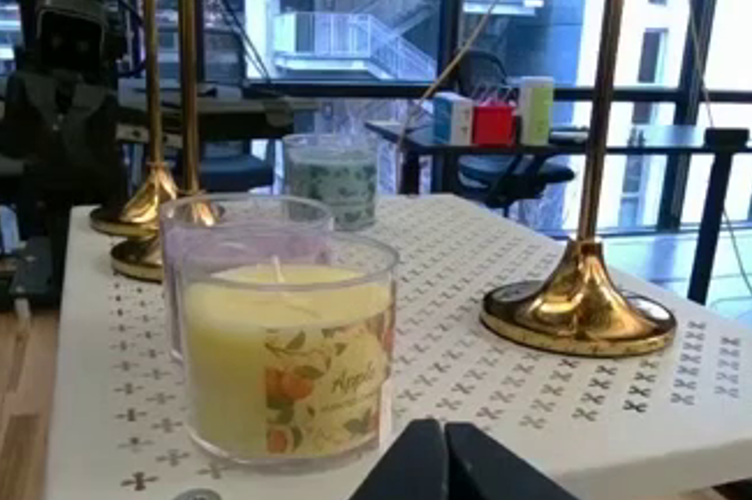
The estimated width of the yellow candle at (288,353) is 4.5cm.
